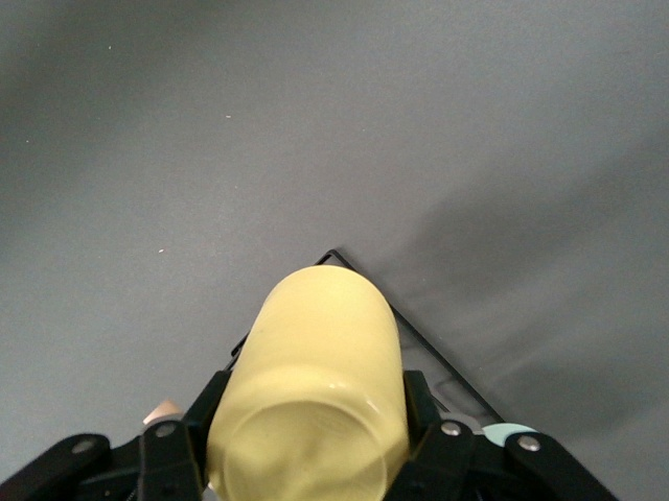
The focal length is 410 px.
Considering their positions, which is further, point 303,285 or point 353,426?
point 303,285

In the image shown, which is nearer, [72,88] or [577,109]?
[577,109]

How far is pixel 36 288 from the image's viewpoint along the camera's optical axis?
37.9cm

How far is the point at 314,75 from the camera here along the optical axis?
1.004 ft

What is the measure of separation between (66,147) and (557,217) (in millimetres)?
407

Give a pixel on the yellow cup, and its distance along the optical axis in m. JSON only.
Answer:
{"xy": [314, 386], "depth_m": 0.113}

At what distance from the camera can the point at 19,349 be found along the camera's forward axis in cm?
39.6

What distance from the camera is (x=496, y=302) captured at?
0.323m

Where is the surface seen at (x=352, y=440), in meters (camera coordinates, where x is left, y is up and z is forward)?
(-0.004, -0.053, 0.114)

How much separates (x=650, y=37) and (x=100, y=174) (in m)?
0.430

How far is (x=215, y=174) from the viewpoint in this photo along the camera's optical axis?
1.091ft

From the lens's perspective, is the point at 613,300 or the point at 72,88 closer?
the point at 613,300

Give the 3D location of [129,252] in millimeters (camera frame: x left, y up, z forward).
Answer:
(185, 0, 358)

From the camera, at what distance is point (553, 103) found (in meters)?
0.288

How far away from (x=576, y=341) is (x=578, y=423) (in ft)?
0.241

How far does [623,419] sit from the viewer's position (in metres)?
0.329

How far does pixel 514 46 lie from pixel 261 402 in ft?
0.961

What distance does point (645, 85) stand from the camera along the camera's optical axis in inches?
10.92
